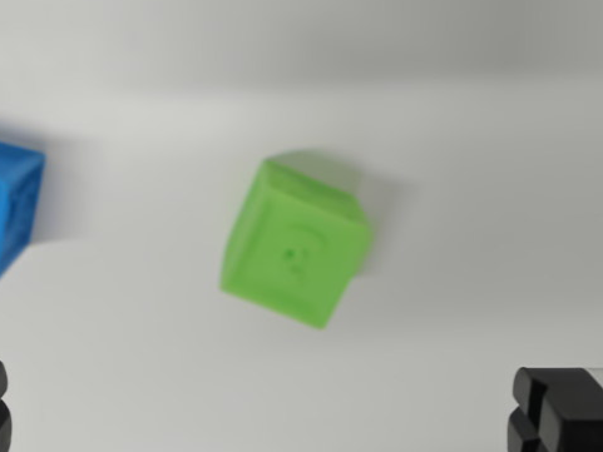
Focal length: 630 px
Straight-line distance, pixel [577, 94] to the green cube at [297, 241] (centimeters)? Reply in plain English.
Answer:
That's roughly 16.0cm.
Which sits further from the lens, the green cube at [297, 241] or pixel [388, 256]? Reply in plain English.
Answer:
Pixel [388, 256] sits farther back.
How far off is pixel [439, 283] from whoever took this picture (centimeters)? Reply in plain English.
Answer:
Pixel [439, 283] sits about 35.3cm away.
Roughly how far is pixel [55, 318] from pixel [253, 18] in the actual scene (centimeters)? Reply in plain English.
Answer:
Somewhere around 19.4cm.
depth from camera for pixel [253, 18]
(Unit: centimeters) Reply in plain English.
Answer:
Around 30.1cm.
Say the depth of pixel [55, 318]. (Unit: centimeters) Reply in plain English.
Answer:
The camera is 34.7cm from pixel [55, 318].
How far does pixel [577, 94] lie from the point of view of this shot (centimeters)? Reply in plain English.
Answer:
It's roughly 32.3cm from the lens.
